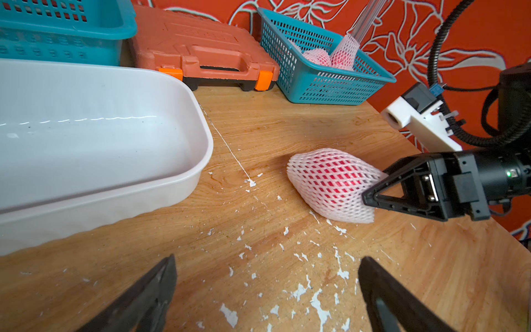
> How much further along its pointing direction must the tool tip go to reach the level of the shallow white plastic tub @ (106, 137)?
Approximately 5.9 in.
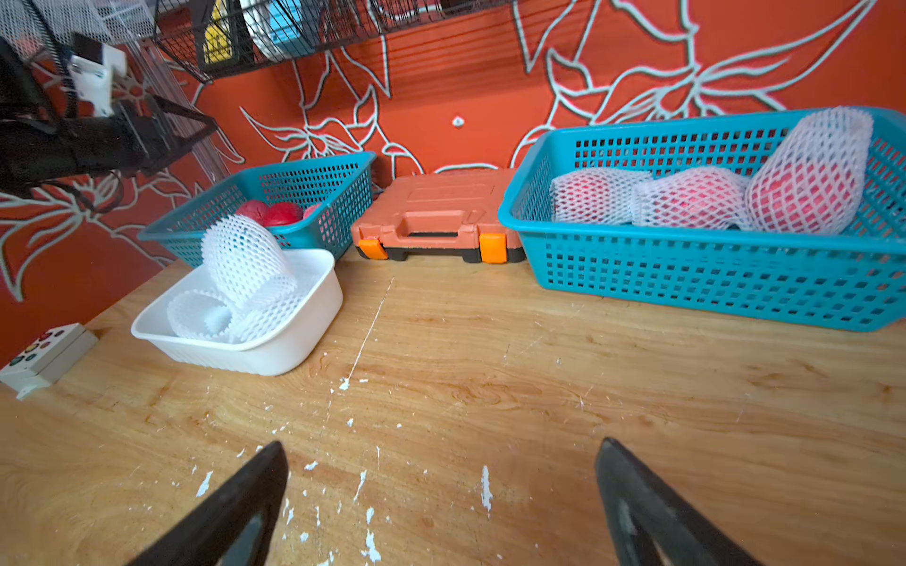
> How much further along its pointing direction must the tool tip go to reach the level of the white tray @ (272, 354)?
Approximately 8.3 in.
